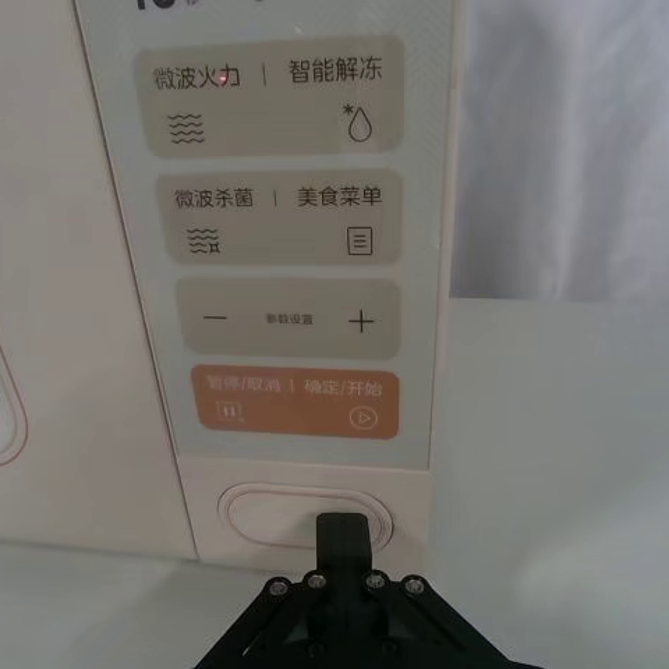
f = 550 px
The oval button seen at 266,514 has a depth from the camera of 17.9 cm.
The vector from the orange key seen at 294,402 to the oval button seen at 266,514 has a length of 4.8 cm.
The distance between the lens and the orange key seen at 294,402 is 15.5 cm.
